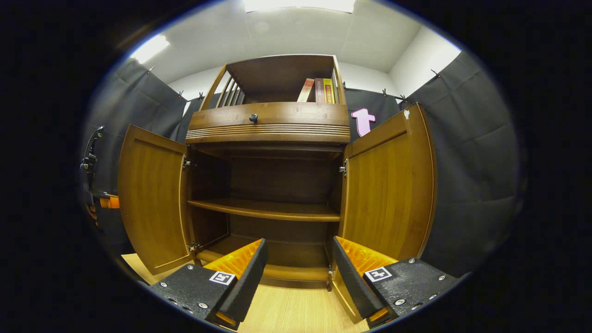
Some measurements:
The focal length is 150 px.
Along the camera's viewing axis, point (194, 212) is 19 inches out.
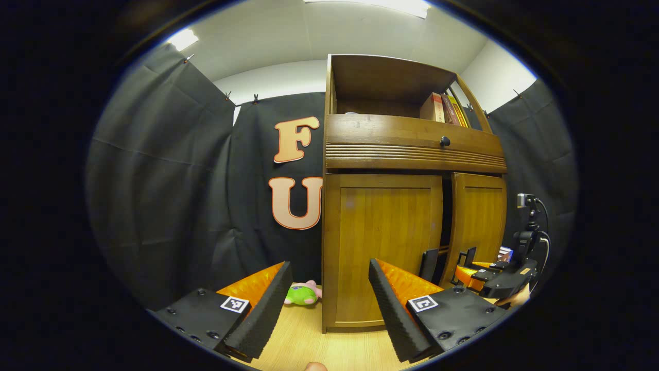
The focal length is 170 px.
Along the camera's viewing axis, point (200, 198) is 26 inches out.
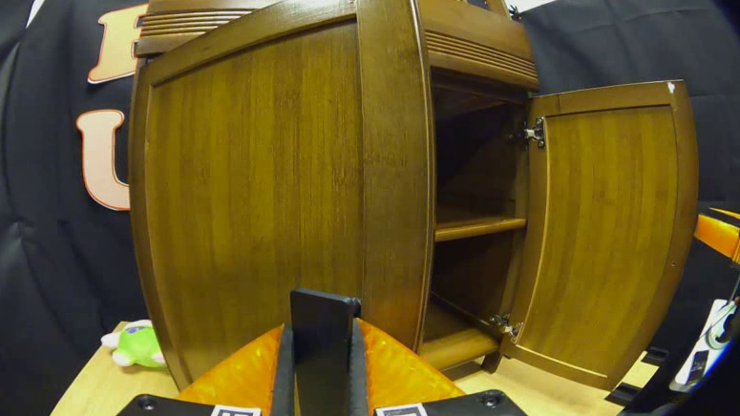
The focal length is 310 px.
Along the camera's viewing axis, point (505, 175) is 19 inches out.
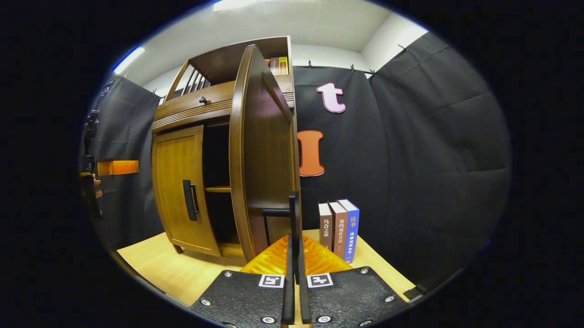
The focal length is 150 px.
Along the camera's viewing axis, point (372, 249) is 20 inches out.
